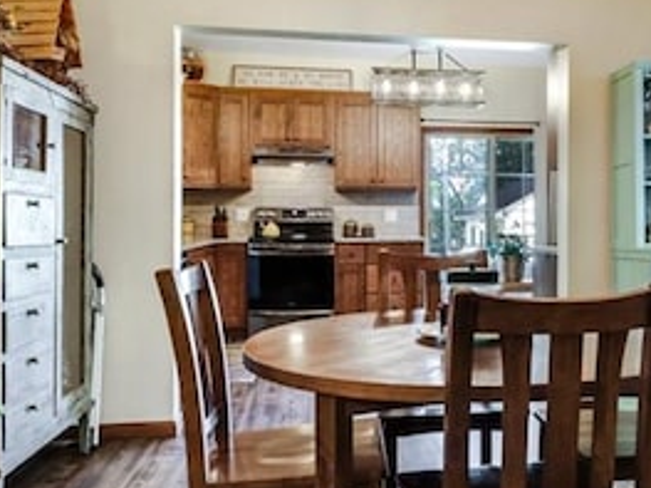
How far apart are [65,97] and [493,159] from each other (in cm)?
500

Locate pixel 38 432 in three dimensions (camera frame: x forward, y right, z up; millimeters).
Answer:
(3170, -1046, -698)

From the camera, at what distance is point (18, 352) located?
9.82ft

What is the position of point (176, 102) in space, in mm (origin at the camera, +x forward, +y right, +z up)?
(3974, -707, 700)

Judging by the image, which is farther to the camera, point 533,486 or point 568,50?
point 568,50

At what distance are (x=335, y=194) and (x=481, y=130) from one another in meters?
1.53

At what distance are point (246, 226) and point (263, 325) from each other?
1.00 m

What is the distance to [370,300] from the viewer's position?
6.95 m

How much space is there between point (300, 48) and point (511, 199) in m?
2.59

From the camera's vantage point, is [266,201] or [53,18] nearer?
[53,18]

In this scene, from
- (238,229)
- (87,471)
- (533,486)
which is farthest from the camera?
(238,229)

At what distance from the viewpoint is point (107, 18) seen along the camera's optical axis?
3934 millimetres

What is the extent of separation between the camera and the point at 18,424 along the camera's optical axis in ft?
9.82

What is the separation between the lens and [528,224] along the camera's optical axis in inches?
302

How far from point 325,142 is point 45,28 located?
3.88 meters

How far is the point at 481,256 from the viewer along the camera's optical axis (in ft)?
9.69

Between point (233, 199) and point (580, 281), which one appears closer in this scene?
point (580, 281)

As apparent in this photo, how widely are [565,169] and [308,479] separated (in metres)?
2.69

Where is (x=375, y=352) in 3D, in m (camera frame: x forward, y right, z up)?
(1.83, 0.12, -0.25)

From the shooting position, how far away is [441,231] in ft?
25.0

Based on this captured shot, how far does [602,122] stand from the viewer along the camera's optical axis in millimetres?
3986

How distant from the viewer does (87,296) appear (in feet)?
12.5

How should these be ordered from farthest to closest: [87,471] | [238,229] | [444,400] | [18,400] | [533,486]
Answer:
[238,229]
[87,471]
[18,400]
[533,486]
[444,400]
